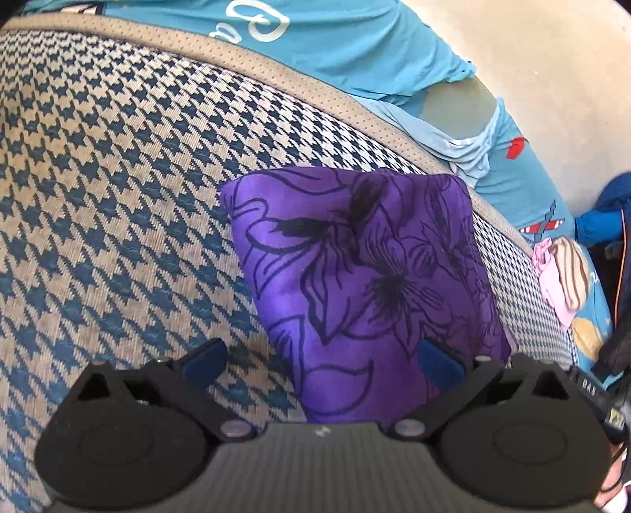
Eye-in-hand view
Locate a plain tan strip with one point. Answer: x=300, y=91
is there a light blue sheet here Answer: yes
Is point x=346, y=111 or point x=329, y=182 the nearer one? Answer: point x=329, y=182
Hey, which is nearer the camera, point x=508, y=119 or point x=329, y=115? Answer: point x=329, y=115
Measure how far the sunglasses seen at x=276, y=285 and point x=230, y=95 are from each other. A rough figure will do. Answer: I don't see any sunglasses in this image.
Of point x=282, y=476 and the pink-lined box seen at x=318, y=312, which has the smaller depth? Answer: This image doesn't seem to have a pink-lined box in it.
